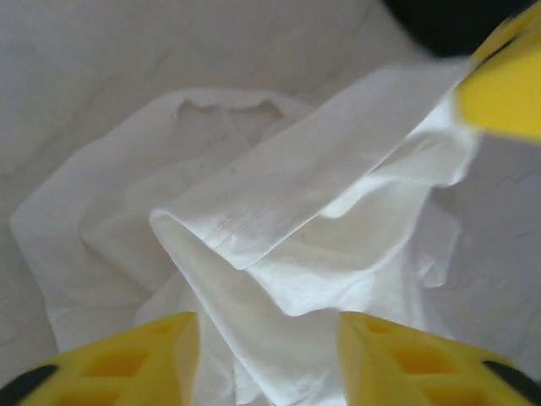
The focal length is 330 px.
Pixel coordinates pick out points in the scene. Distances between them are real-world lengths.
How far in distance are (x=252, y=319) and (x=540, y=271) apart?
1.192ft

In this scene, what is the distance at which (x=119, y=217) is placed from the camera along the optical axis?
8.44 inches

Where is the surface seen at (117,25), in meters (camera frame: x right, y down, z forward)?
(-0.147, -0.177, 0.326)

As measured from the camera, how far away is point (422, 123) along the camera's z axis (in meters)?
0.112

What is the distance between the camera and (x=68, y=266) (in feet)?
0.661

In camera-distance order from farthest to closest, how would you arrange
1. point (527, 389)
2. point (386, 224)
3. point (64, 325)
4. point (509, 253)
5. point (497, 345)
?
point (509, 253)
point (497, 345)
point (64, 325)
point (386, 224)
point (527, 389)

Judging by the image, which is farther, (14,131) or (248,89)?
(248,89)

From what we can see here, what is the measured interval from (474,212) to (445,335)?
0.471 feet

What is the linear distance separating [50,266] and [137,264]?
0.172 feet

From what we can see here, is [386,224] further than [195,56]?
No

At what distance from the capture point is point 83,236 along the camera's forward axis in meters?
0.202

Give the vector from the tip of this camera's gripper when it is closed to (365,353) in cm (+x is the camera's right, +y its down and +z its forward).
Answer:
(2.1, -0.3, -2.1)

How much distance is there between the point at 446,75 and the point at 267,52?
0.288m

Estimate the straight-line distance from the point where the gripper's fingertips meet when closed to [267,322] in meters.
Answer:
0.091

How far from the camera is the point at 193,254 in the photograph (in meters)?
0.175

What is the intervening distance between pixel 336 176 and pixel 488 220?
33.1cm

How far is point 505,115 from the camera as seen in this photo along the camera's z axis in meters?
0.100

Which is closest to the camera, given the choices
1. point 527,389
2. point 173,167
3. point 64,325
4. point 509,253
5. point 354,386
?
point 527,389

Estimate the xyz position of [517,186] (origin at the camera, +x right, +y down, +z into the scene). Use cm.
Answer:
(30.6, -2.1, 39.8)

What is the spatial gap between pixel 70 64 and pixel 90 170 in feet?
0.408

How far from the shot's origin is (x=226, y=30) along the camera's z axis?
36.0 cm

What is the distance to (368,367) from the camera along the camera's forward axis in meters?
0.071

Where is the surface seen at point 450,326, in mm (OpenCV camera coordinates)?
(175, 116, 312)

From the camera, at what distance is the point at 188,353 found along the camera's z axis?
0.085 meters

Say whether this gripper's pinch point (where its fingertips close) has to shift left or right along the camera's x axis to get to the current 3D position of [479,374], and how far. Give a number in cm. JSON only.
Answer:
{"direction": "right", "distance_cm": 3.8}

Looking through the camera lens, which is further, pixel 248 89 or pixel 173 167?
pixel 248 89

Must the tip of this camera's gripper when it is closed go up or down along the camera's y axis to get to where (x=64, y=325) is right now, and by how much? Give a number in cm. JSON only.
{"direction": "down", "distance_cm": 4.3}
